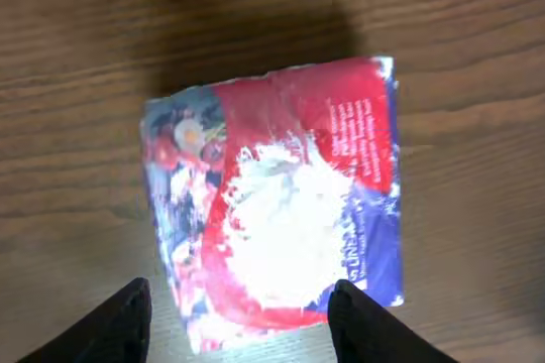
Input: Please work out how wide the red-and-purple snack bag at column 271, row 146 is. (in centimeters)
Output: roughly 11.2 cm
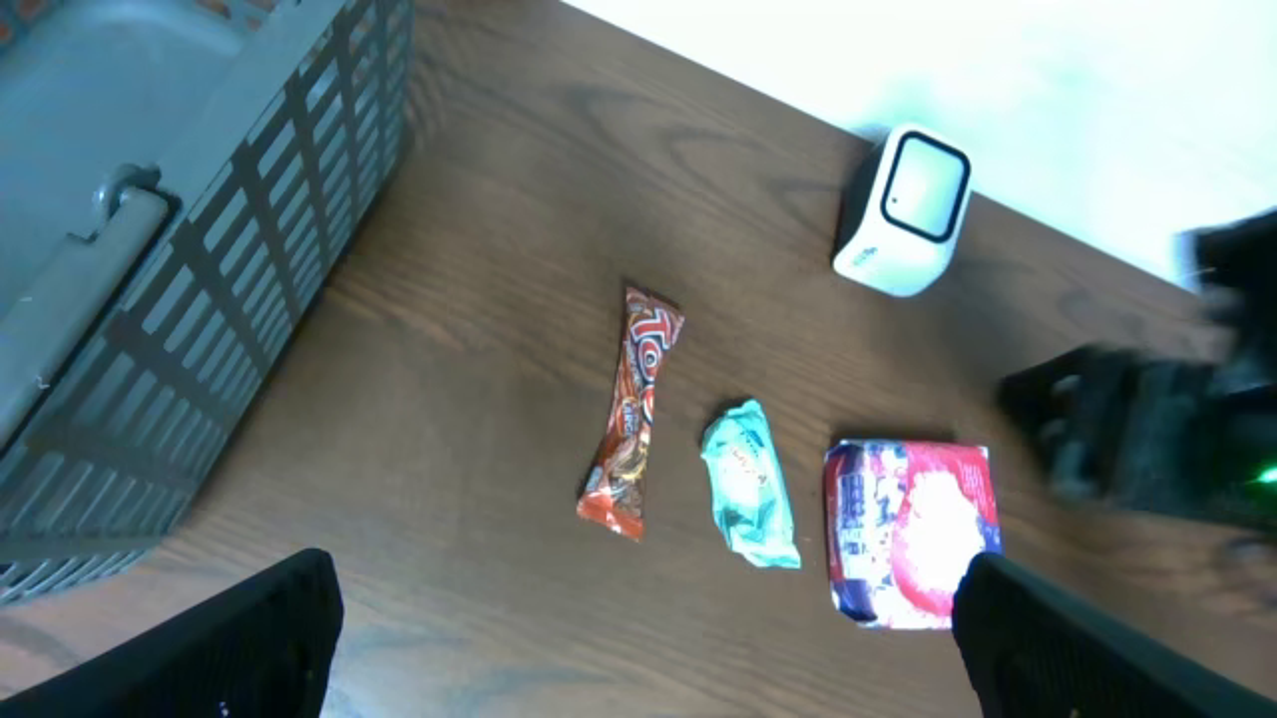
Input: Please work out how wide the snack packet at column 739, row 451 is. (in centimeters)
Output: roughly 5.2 cm
